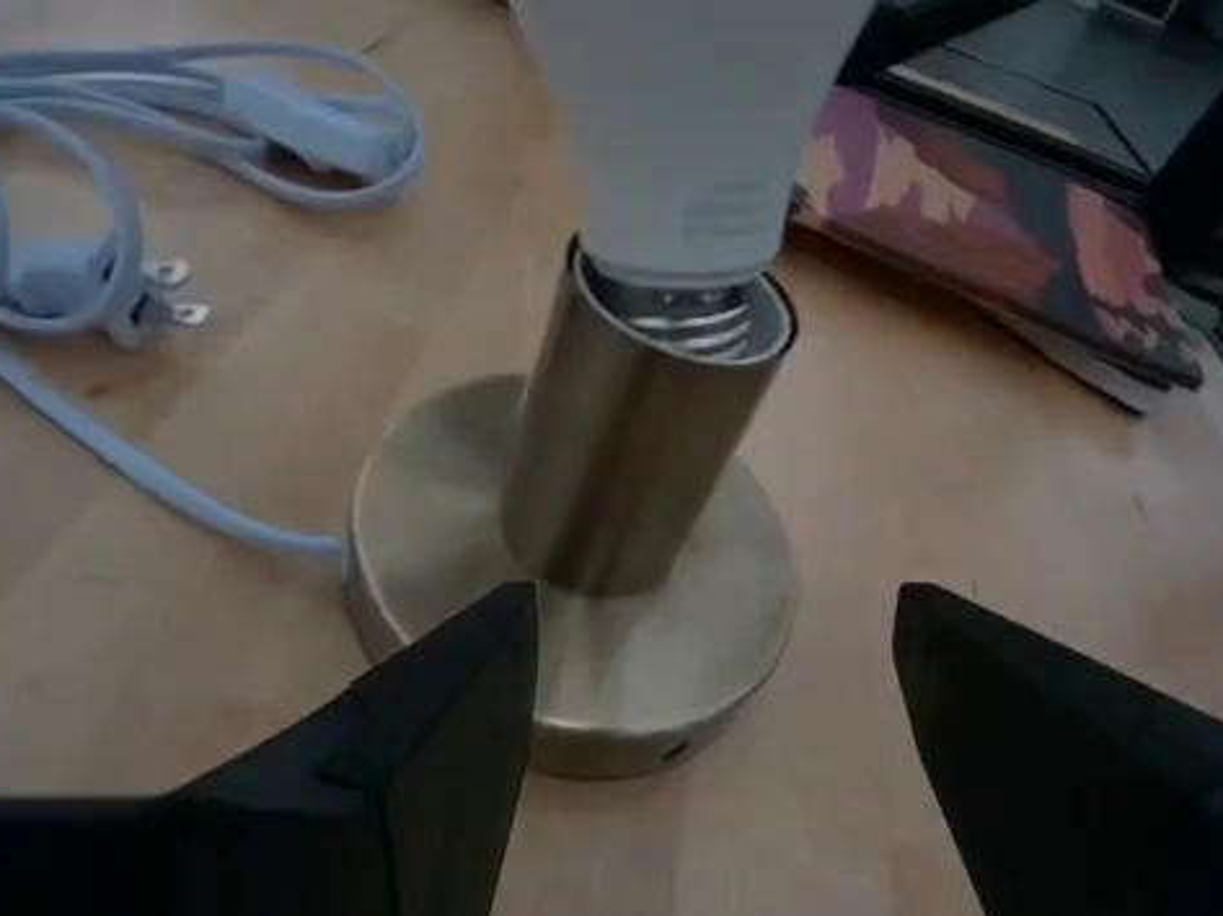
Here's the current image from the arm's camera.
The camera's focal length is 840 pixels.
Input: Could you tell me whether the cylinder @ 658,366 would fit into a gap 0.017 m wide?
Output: No
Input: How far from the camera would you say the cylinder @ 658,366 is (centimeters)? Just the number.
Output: 12.8
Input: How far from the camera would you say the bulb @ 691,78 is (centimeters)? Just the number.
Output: 10.4
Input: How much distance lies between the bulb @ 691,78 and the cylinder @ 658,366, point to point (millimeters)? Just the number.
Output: 41
